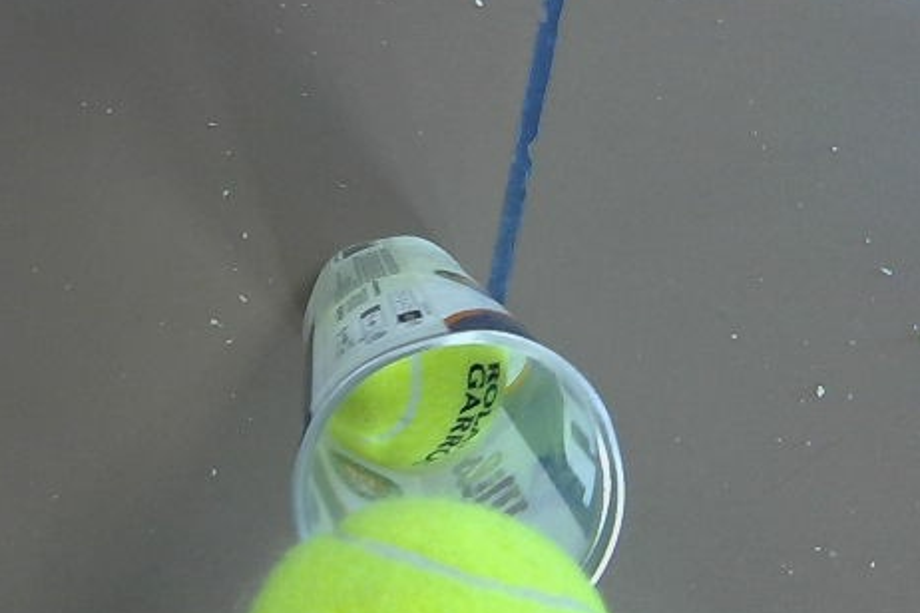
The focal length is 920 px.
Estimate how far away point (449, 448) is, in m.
0.304
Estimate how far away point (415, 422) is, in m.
0.302
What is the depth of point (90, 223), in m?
0.411
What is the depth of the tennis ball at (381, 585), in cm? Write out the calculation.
Actual span ≈ 5.5 cm
Edge pixels: (263, 585), (592, 585)
Apparent span = 592 - 263 = 329 px
Distance = focal length · actual span / apparent span = 920 · 5.5 / 329 = 15.4 cm
